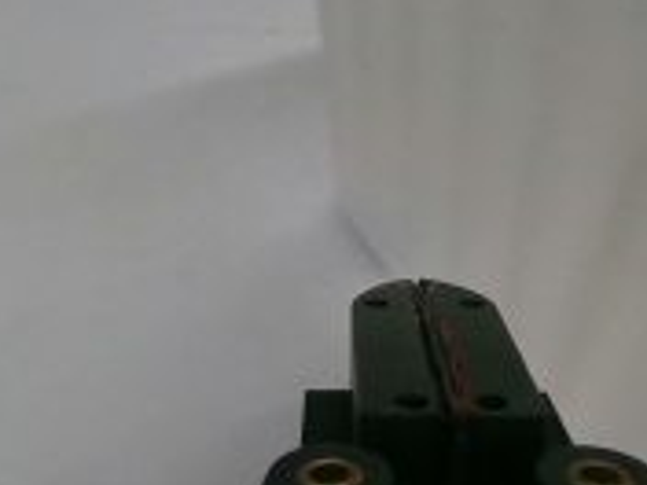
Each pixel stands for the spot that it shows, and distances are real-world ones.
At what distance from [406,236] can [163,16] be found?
12.1cm

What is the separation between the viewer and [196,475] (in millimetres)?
138

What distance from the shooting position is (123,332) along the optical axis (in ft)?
0.523

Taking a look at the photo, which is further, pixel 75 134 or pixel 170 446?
pixel 75 134

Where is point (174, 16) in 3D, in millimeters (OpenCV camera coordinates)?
(-43, -65, 239)

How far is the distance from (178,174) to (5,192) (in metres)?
0.040

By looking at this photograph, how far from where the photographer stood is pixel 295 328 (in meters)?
0.161

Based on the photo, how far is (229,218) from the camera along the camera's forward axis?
0.182 m

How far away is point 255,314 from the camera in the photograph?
0.163m

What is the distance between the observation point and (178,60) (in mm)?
224

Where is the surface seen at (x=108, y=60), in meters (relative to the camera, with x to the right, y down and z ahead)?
(-0.058, -0.049, 0.223)

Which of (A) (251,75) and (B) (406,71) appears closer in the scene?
(B) (406,71)

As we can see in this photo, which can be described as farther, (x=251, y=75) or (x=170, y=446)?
(x=251, y=75)

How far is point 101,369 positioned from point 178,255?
0.032 metres

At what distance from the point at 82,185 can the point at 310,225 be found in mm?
55

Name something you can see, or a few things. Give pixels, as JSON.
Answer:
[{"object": "tub wall", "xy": [623, 211]}]

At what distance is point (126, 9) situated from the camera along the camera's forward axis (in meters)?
0.242

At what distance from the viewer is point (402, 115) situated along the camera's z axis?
142 mm
